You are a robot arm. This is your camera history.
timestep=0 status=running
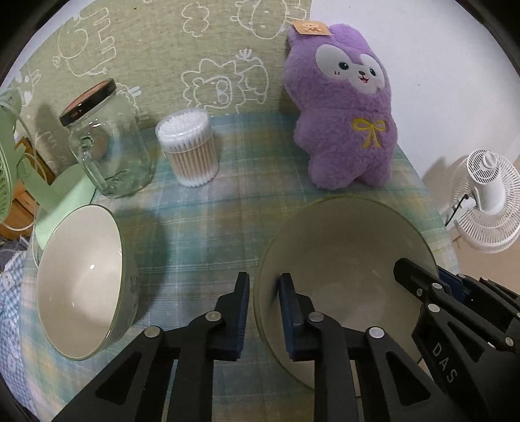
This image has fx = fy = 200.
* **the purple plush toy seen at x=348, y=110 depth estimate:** 15.7 cm
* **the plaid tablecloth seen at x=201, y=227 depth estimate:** 19.2 cm
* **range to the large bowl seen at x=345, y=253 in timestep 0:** 14.9 cm
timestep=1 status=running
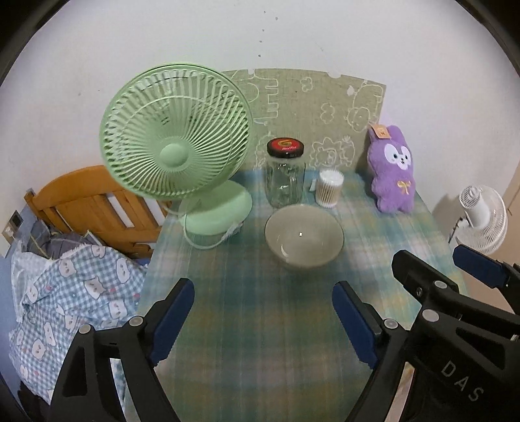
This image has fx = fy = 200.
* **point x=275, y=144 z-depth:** 36.0 cm
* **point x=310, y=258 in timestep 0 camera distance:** 14.6 cm
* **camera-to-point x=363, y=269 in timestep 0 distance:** 14.6 cm
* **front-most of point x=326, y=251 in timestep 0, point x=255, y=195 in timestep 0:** point x=326, y=251 in timestep 0
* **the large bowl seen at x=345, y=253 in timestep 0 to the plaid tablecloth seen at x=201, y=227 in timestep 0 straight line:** 13.4 cm
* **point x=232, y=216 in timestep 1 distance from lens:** 40.8 cm
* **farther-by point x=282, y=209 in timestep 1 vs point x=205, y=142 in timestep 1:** 11.8 cm
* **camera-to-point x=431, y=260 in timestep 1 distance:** 32.2 cm
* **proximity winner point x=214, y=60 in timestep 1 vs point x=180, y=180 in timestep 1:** point x=180, y=180 in timestep 1
